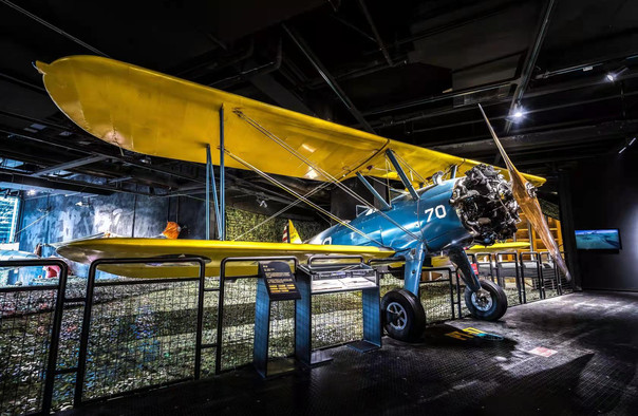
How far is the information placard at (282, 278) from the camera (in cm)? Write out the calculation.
Endpoints: (259, 263), (300, 298)
Physical size ≈ 39.9 cm
Apparent size = √((300 - 259)² + (298 - 263)²) = 54 px
Focal length ≈ 270 px
Depth = focal length · physical size / apparent size = 270 · 39.9 / 54 = 199.5 cm
